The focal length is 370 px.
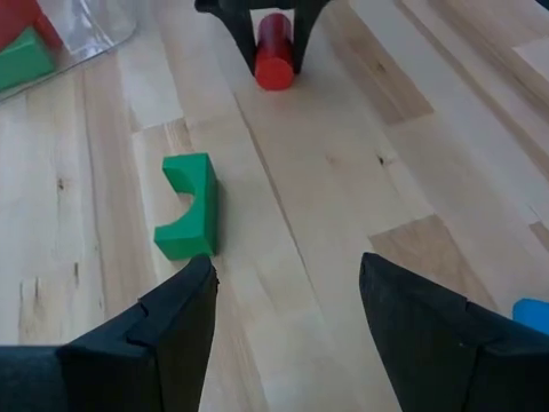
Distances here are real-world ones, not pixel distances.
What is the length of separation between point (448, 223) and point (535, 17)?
219 millimetres

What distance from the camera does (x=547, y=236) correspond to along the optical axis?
0.221 meters

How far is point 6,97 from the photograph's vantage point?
319 mm

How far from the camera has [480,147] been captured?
257 mm

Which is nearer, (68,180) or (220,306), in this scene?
(220,306)

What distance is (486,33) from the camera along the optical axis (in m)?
0.313

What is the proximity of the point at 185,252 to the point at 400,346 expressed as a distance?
0.511 feet

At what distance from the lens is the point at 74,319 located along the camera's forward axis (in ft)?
0.701

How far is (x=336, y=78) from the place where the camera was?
0.301 m

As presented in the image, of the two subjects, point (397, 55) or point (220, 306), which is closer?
point (220, 306)

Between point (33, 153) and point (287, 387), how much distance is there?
25.9 cm

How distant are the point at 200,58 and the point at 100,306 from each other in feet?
0.736

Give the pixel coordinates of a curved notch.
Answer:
(189, 206)

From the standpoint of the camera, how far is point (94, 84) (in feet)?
1.056

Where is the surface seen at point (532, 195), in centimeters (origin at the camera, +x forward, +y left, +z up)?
(23.6, -15.9, 0.7)

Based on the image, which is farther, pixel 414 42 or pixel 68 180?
pixel 414 42

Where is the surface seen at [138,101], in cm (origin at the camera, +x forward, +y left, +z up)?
(30.5, 11.4, 8.8)

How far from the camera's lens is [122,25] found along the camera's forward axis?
36.3 cm
